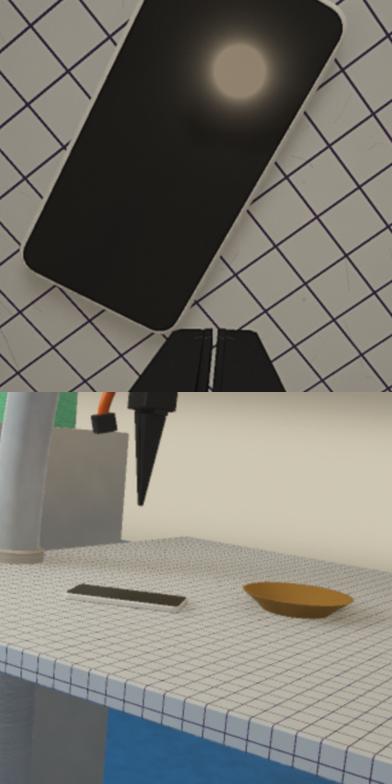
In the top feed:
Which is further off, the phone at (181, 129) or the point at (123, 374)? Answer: point at (123, 374)
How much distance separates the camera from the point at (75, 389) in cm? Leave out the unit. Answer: 24.4
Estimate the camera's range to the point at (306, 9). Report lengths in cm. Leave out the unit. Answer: 18.3
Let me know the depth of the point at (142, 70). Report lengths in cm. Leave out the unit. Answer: 19.6
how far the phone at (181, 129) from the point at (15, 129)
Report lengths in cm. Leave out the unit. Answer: 6.7
